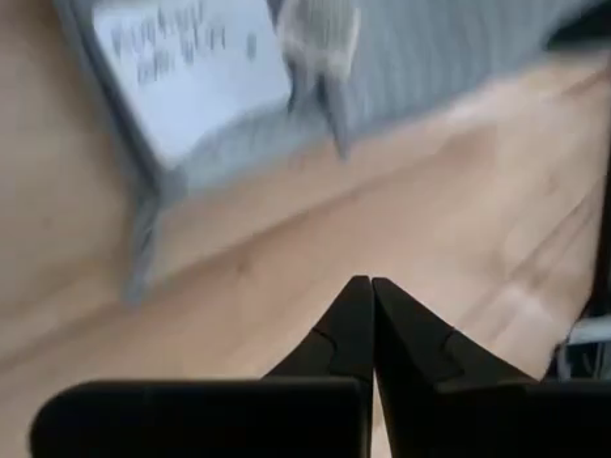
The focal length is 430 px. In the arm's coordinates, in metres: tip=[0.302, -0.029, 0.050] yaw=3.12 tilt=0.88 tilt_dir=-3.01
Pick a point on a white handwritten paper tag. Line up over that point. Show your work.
White handwritten paper tag: pixel (191, 52)
Where the gripper would land: (234, 258)
Gap right in the image ≈ -0.016 m
Gap up in the image ≈ 0.064 m
Image right, in the arm's axes = (cos(yaw), sin(yaw)) = (cos(3.12), sin(3.12)) = (-1.000, 0.022)
Image up, in the arm's axes = (-sin(yaw), cos(yaw)) = (-0.022, -1.000)
Move = gap right × image right + gap up × image up = -0.016 × (-1.000, 0.022) + 0.064 × (-0.022, -1.000) = (0.015, -0.064) m
Goal = tip + move = (0.302, -0.029) + (0.015, -0.064) = (0.317, -0.093) m
Length of the move = √(0.015² + (-0.064)²) = 0.066 m
Lined up before the move (within 0.02 m)? 0.066 ≥ 0.02, so no
